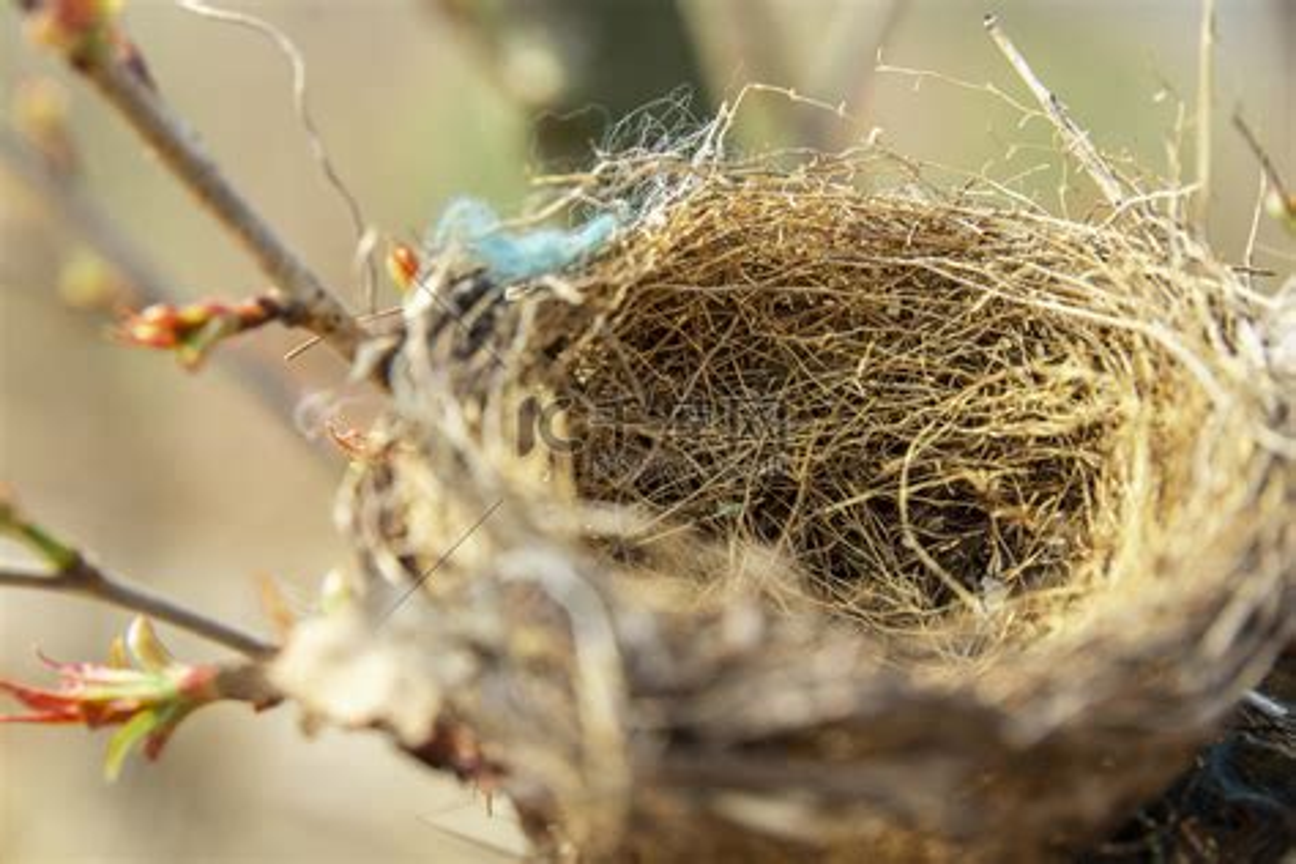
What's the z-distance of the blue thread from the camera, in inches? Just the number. 13.3
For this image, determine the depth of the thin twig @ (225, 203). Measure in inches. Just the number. 11.9
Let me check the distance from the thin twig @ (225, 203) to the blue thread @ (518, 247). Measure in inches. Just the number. 2.0
